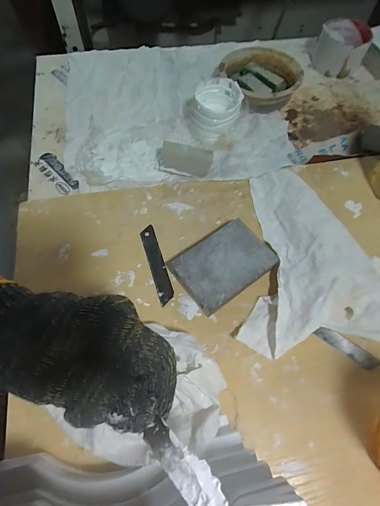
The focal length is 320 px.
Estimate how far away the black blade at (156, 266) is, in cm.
36.2
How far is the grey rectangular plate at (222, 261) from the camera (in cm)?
35.0
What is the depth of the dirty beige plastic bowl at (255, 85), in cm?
50.2
